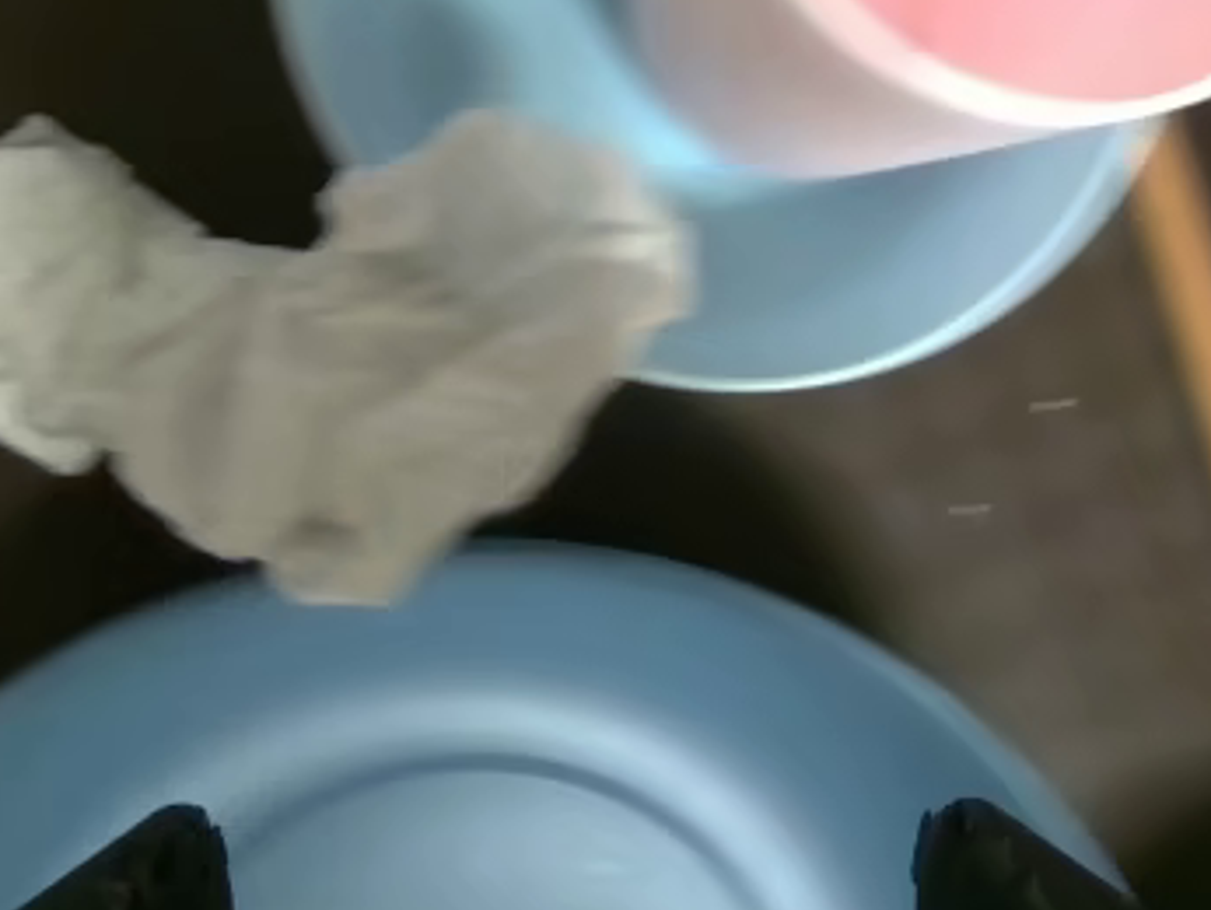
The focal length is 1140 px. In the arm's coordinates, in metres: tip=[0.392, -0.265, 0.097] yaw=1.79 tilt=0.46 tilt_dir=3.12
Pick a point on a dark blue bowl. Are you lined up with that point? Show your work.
Dark blue bowl: at (558, 754)
Spot straight below the gripper: (492, 666)
Error right in the image: about 0.011 m
Error up in the image: about -0.017 m
Image right, in the arm's axes = (cos(yaw), sin(yaw)) = (cos(1.79), sin(1.79)) = (-0.217, 0.976)
Image up, in the arm's axes = (-sin(yaw), cos(yaw)) = (-0.976, -0.217)
Move = error right * image right + error up * image up = 0.011 * (-0.217, 0.976) + (-0.017) * (-0.976, -0.217) = (0.014, 0.014) m
Target = tip + move = (0.392, -0.265) + (0.014, 0.014) = (0.406, -0.251) m
Distance to move = sqrt(0.014^2 + 0.014^2) = 0.01980 m
Lined up (within 0.02 m)? 0.01980 < 0.02, so yes
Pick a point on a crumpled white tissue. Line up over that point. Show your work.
Crumpled white tissue: at (281, 355)
Spot straight below the gripper: (492, 666)
Error right in the image: about -0.029 m
Error up in the image: about 0.045 m
Image right, in the arm's axes = (cos(yaw), sin(yaw)) = (cos(1.79), sin(1.79)) = (-0.217, 0.976)
Image up, in the arm's axes = (-sin(yaw), cos(yaw)) = (-0.976, -0.217)
Move = error right * image right + error up * image up = -0.029 * (-0.217, 0.976) + 0.045 * (-0.976, -0.217) = (-0.038, -0.038) m
Target = tip + move = (0.392, -0.265) + (-0.038, -0.038) = (0.354, -0.303) m
Distance to move = sqrt((-0.038)^2 + (-0.038)^2) = 0.054 m
Lined up to begin with (within 0.02 m)? 0.054 >= 0.02, so no
